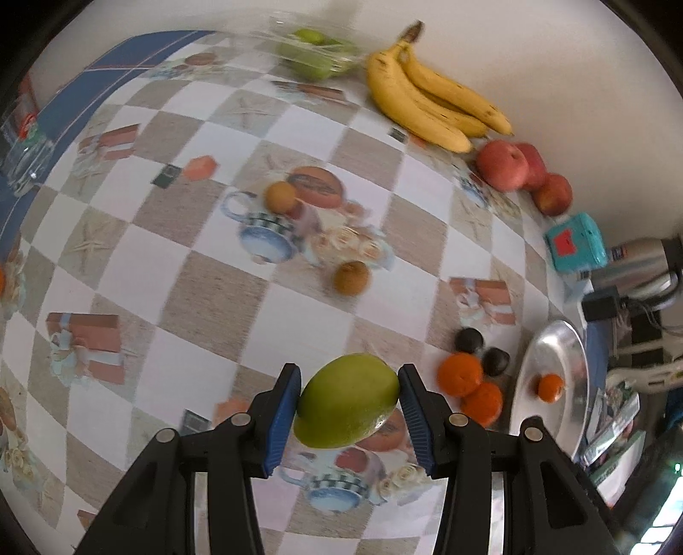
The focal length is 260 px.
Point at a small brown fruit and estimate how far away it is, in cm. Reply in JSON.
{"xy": [352, 276], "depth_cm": 18.1}
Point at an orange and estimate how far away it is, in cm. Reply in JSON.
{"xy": [461, 372], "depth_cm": 18.7}
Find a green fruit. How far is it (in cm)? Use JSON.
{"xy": [345, 403], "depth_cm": 10.0}
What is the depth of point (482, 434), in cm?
6.5
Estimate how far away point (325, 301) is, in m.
0.193
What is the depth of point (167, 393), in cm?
14.2
